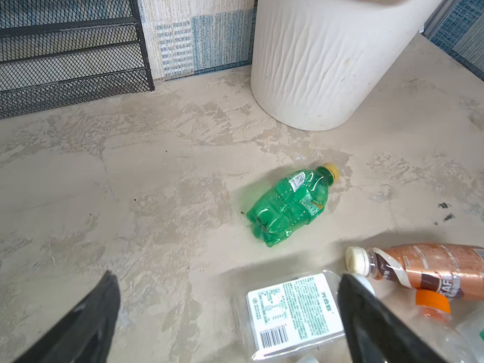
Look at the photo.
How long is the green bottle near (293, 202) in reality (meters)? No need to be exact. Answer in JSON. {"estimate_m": 0.16}
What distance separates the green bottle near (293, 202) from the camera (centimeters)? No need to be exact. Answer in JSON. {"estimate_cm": 33}
